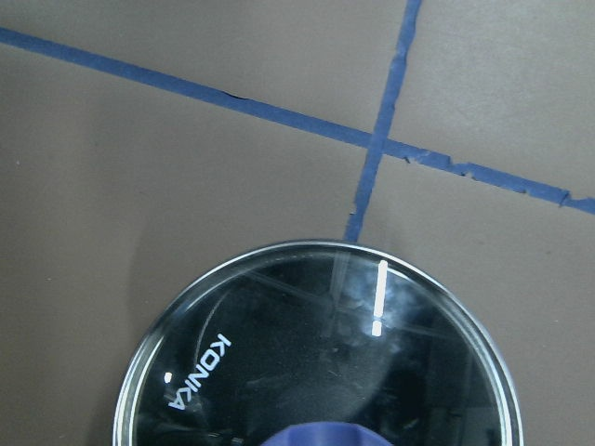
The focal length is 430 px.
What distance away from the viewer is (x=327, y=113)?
27.9 centimetres

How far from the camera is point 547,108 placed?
0.28m

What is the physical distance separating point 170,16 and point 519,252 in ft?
0.89

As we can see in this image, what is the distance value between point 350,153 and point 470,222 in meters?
0.09

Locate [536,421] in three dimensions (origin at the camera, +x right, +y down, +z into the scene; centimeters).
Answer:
(15.3, 12.5, 27.5)

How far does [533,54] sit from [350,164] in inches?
5.45

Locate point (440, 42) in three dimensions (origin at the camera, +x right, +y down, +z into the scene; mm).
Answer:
(92, -119, 279)

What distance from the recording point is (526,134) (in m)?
0.28

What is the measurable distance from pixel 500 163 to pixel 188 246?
207 millimetres

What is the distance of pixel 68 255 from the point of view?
27.7 centimetres

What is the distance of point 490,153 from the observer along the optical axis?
27.8 cm

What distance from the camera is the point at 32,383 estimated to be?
0.903ft

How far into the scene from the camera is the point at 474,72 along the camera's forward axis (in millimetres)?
279

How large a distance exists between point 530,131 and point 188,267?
0.24 metres

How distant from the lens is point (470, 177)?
0.28 m

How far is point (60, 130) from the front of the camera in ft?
0.91

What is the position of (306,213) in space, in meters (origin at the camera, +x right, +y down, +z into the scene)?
(0.005, -0.008, 0.278)

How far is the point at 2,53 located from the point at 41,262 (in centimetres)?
13.9
